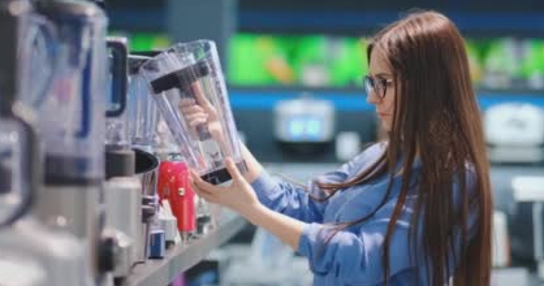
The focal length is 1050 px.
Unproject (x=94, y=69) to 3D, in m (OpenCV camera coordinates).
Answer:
(-0.22, -0.09, 1.33)

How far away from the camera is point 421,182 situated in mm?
2367

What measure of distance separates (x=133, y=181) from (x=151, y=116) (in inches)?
26.2

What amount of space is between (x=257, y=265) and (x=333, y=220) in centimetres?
340

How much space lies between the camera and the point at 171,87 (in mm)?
2089

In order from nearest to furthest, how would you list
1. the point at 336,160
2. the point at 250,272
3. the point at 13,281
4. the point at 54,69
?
the point at 13,281 < the point at 54,69 < the point at 250,272 < the point at 336,160

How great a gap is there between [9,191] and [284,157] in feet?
19.9

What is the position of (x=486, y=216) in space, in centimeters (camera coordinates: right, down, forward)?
(49, 17, 241)

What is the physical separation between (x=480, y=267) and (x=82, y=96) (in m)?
1.39

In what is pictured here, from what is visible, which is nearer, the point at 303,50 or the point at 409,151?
the point at 409,151

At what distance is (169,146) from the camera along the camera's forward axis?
2358 millimetres

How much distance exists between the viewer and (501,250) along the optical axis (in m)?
6.34

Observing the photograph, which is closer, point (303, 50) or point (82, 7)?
point (82, 7)

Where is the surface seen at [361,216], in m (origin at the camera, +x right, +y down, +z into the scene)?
(0.21, 0.17, 2.44)

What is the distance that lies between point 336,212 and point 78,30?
1.41 m

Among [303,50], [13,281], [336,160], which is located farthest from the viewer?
[303,50]

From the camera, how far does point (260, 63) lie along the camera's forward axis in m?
13.3

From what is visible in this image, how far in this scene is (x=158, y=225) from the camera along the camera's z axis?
2.07 meters

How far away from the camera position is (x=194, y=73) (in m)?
2.09

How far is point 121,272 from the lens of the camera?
5.11 ft

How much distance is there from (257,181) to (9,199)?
158cm

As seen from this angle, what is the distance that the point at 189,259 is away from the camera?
7.15 ft

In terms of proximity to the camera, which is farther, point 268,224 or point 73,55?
point 268,224
